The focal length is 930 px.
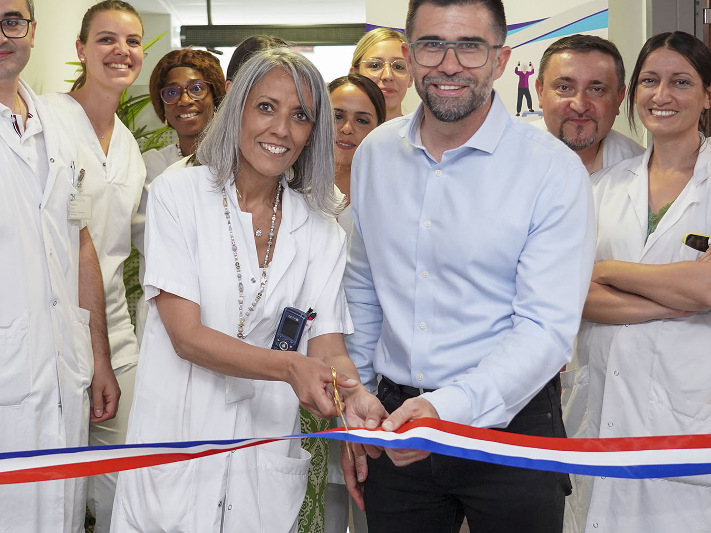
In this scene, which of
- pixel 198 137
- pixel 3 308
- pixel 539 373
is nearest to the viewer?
pixel 539 373

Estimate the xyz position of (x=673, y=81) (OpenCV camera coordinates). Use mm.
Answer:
(925, -537, 2712)

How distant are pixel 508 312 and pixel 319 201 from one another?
0.59m

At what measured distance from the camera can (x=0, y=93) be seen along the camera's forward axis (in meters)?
2.66

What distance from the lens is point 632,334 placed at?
2.62 m

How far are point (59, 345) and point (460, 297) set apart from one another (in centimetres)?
117

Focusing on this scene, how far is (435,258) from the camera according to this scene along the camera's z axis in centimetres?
223

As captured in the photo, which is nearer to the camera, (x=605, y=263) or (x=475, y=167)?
(x=475, y=167)

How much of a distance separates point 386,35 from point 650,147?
1382mm

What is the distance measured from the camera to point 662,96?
2.69 metres

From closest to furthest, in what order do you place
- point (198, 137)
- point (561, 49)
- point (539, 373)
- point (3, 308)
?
point (539, 373) → point (3, 308) → point (561, 49) → point (198, 137)

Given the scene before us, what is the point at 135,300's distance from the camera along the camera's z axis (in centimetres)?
419

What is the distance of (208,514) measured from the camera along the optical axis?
2192 millimetres

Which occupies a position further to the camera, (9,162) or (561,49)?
(561,49)

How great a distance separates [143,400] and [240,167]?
0.63 meters

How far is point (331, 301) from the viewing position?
237cm

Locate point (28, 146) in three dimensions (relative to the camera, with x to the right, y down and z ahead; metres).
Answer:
(-0.93, -0.34, 2.69)

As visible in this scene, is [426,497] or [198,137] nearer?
[426,497]

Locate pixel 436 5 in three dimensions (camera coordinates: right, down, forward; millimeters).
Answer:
(189, -603, 2172)

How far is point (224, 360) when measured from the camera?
2115mm

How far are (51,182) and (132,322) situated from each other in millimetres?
1290

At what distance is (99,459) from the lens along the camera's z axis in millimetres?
1956

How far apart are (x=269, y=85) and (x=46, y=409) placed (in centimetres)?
108
